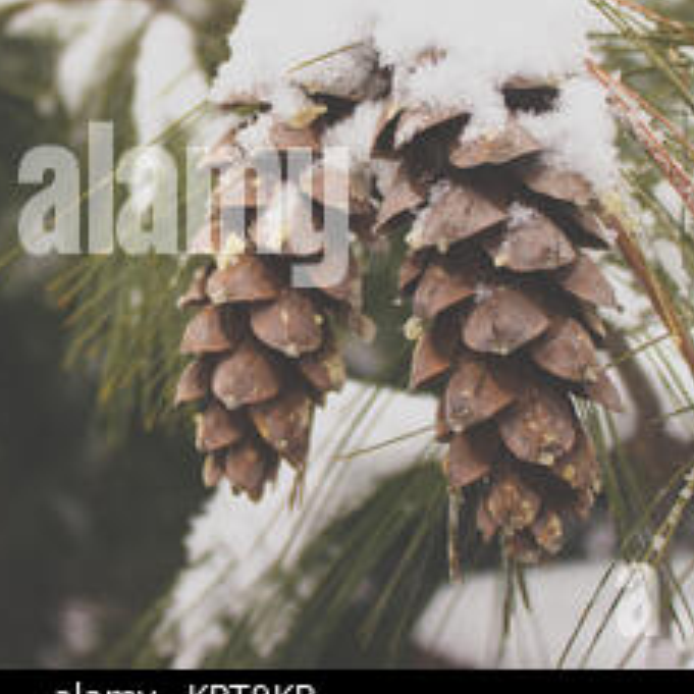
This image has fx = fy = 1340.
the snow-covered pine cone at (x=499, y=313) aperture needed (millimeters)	50
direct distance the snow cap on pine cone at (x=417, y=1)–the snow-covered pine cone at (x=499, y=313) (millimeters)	84
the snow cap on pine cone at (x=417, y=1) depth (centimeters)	35.0
